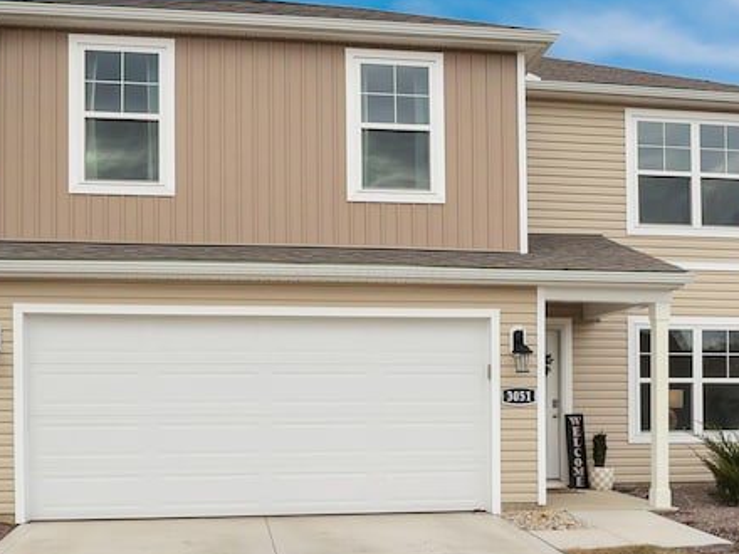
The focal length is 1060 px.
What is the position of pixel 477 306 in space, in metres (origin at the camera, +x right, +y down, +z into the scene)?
(1.18, 0.32, 11.59)

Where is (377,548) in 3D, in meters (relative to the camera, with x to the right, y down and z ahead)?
(0.07, 2.40, 9.43)

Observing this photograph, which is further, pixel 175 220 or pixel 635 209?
pixel 635 209

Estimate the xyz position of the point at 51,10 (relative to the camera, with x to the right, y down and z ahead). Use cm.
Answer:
(-342, -286, 1142)

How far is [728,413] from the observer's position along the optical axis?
14.6 m

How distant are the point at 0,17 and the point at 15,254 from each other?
266 centimetres

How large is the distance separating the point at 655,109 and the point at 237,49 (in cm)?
600

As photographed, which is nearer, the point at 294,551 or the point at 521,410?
the point at 294,551

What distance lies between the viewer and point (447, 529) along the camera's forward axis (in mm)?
10386

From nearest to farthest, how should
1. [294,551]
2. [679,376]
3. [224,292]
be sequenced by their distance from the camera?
[294,551] < [224,292] < [679,376]

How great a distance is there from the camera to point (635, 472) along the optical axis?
14.3 m

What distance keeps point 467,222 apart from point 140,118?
387cm

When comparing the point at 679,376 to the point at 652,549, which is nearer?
the point at 652,549

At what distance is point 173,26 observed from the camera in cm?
1173

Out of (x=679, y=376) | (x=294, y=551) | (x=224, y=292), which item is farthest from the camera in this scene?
(x=679, y=376)

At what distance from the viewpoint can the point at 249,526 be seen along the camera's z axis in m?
10.5

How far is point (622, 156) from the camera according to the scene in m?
14.5

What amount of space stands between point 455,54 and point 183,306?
14.1ft

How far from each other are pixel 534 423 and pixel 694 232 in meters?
4.62

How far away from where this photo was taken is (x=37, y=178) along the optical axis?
1158cm

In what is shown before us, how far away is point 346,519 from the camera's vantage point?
11.0m

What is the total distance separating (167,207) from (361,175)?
222 cm

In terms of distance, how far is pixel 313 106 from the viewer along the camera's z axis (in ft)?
39.8
